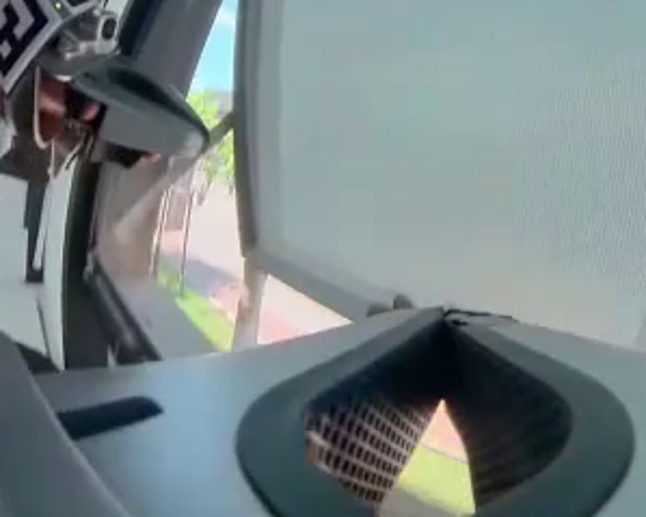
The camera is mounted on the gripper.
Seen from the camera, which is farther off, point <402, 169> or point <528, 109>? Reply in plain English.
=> Of point <402, 169> and point <528, 109>, the more distant from the viewpoint is point <402, 169>.
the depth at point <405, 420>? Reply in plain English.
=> Seen from the camera, point <405, 420> lies at a depth of 10.6cm.
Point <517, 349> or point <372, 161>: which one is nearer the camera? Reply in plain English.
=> In the comparison between point <517, 349> and point <372, 161>, the closer to the camera is point <517, 349>.
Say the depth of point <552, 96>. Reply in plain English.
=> The z-distance from the camera to point <552, 96> is 25.5cm.
